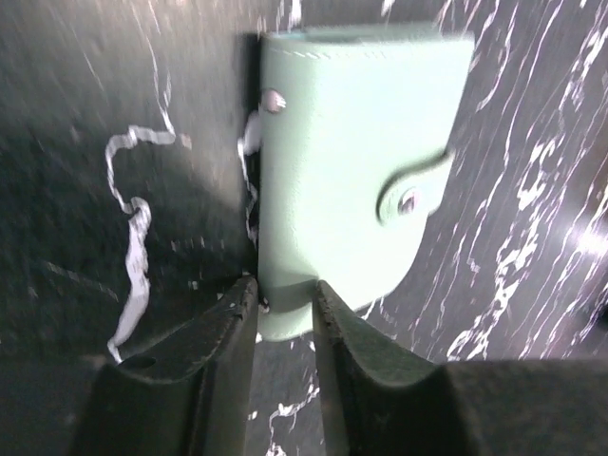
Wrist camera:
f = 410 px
1. Estimate the extra distance from the camera to the spot at (516, 70) compared with the spot at (53, 120).
9.4cm
2. Find the distance between the spot at (292, 364) and the camera.
18.7cm
3. So how far is the spot at (446, 278) from the spot at (452, 111)?
11.8cm
4. From the viewpoint of this shot, is the spot at (446, 278) under 50cm away? Return a boolean.
true
